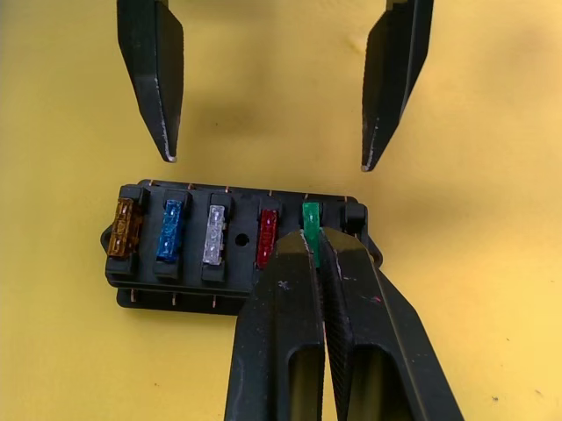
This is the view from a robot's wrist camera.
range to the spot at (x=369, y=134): 0.117 m
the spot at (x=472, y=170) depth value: 0.162 m
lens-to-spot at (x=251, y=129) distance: 0.159 m
